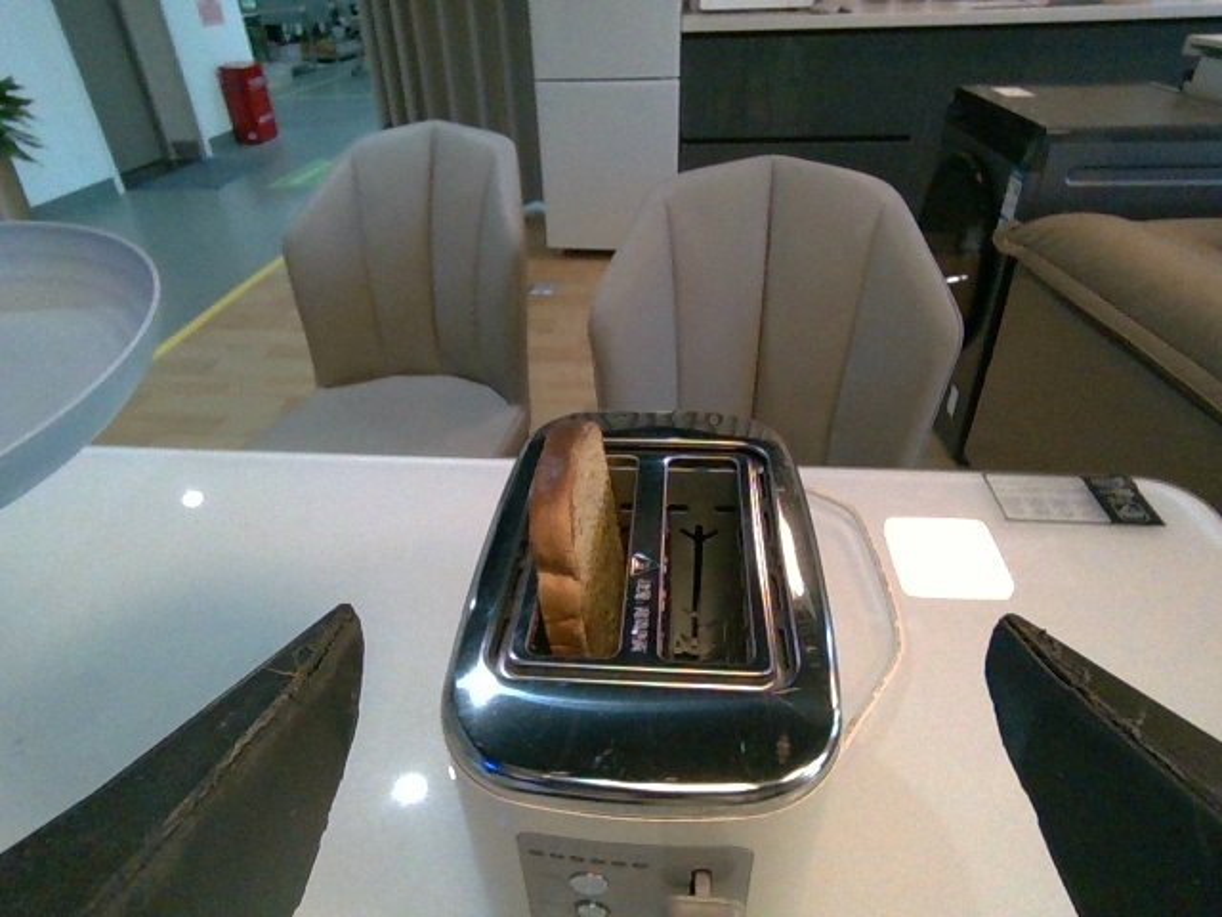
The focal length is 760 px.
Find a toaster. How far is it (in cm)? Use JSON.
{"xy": [638, 782], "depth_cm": 25.9}
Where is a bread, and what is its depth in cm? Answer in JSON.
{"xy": [575, 520], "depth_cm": 32.5}
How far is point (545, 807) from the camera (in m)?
0.26
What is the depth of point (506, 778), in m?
0.26
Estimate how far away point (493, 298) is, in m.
1.38
